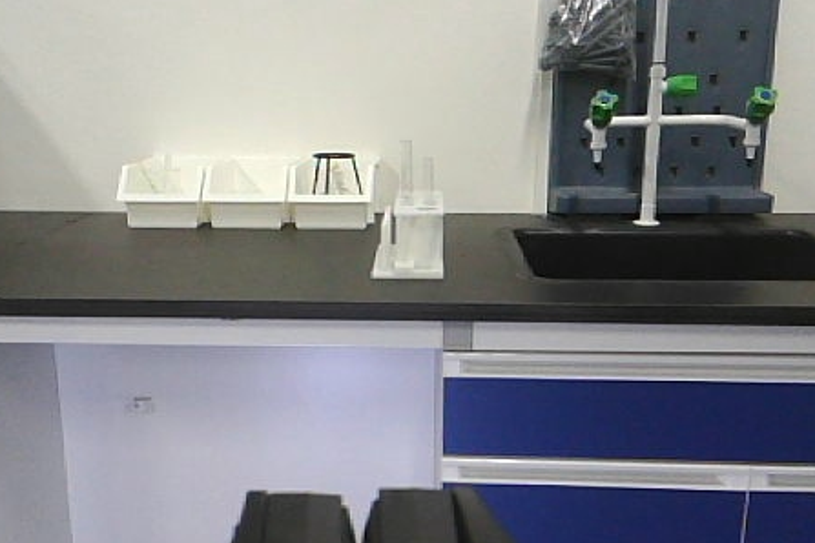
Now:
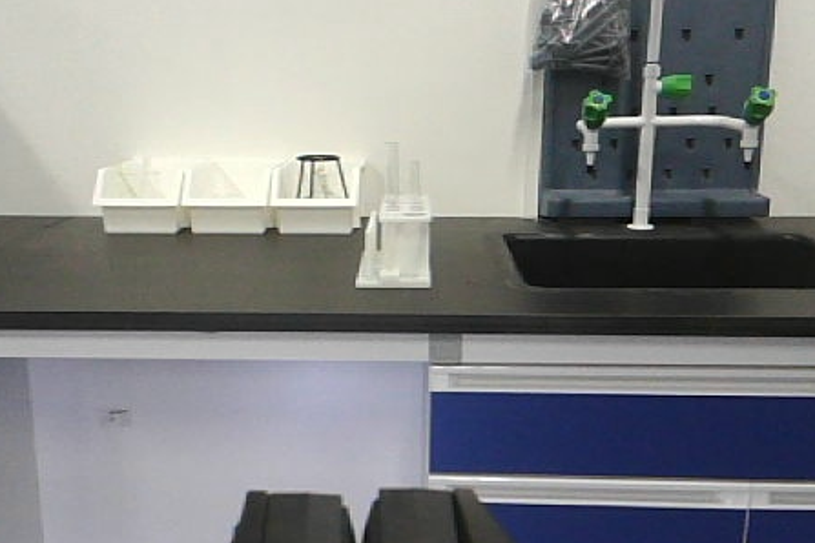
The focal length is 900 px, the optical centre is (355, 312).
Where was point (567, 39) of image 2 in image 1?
[575, 40]
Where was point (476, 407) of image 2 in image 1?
[488, 392]
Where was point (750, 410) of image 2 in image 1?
[749, 396]
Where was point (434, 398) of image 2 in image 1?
[447, 383]
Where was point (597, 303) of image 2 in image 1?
[603, 293]
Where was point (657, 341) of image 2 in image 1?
[660, 329]
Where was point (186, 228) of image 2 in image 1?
[206, 223]
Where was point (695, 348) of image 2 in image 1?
[697, 336]
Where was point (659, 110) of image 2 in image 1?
[664, 109]
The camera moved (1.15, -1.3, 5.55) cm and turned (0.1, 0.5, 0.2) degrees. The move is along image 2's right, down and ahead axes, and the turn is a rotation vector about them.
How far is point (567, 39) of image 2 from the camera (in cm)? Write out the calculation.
Same point in image 1: (575, 40)
Lens distortion: small
Corrected for the turn = (575, 40) rotated by (-0.1, -0.5, -0.2) degrees = (566, 42)
Shift in y = 42 - 39 = 3 px, too small to triangulate
Estimated depth: about 156.7 cm
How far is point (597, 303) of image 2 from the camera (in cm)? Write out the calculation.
Same point in image 1: (603, 293)
Lens distortion: small
Corrected for the turn = (603, 293) rotated by (-0.1, -0.5, -0.2) degrees = (594, 294)
Shift in y = 294 - 303 = -9 px, too small to triangulate
Estimated depth: about 107.8 cm
